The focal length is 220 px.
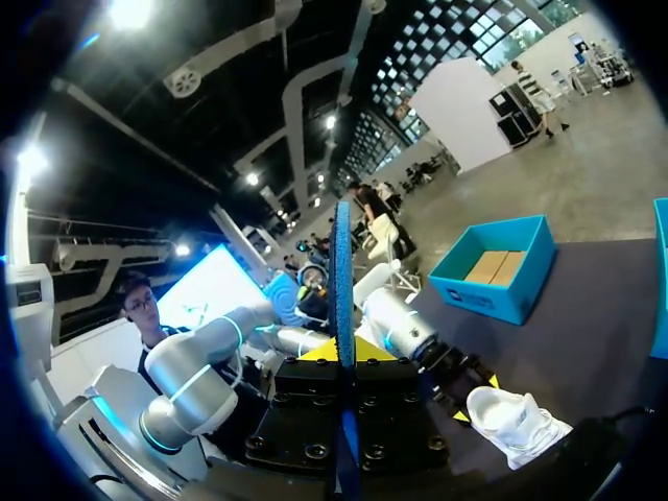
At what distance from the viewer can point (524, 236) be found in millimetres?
561

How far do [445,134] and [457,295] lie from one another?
624.0 centimetres

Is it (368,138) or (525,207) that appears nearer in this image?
(525,207)

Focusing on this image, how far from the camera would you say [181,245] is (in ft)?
17.283

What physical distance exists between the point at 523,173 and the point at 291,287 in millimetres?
4249

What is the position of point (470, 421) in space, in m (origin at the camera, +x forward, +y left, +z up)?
(0.311, -0.255, -0.346)

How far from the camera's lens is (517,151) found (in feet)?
11.532

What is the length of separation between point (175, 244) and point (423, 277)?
6686 mm

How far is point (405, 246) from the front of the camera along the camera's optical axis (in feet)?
12.510

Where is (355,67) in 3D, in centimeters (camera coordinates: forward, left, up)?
(465.3, -19.4, 553.6)

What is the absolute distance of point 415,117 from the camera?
18.600ft

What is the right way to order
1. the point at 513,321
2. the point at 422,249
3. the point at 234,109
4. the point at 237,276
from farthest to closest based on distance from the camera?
1. the point at 234,109
2. the point at 422,249
3. the point at 237,276
4. the point at 513,321

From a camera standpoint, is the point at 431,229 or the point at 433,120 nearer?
the point at 431,229

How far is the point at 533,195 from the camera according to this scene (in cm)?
202.2

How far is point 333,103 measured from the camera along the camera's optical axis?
5.736 m

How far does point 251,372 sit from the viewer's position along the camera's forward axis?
3.353 metres

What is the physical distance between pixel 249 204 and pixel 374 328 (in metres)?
7.520

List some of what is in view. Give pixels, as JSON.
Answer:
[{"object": "insole", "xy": [341, 292]}, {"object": "shoe", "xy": [517, 424]}]
